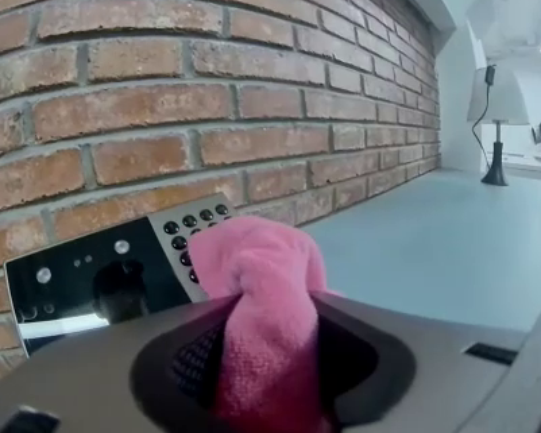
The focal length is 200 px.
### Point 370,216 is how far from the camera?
roughly 36.8 cm

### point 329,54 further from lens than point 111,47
yep

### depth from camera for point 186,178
roughly 22.7 cm

